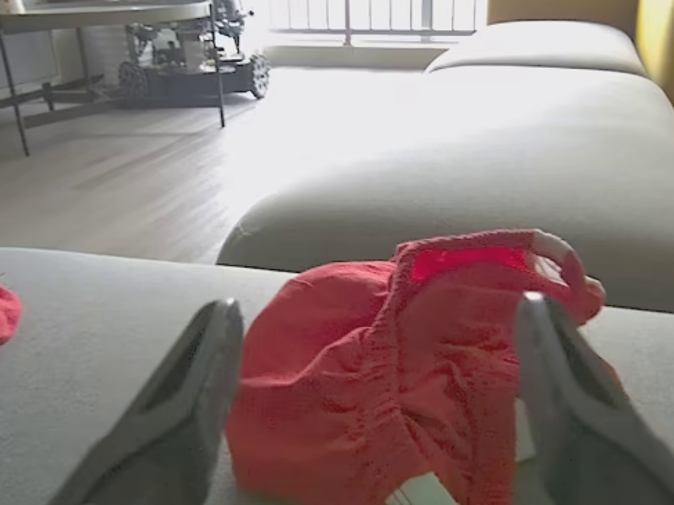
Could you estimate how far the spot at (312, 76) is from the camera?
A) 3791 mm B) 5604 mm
A) 3791 mm
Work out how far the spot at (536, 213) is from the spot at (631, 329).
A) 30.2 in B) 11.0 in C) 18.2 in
B) 11.0 in
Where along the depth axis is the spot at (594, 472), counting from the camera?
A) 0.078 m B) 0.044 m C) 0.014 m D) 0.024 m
A) 0.078 m
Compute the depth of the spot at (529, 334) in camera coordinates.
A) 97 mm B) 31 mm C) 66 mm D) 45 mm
A) 97 mm
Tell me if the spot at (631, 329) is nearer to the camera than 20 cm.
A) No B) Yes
A) No
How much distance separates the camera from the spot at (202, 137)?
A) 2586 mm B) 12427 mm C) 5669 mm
A) 2586 mm
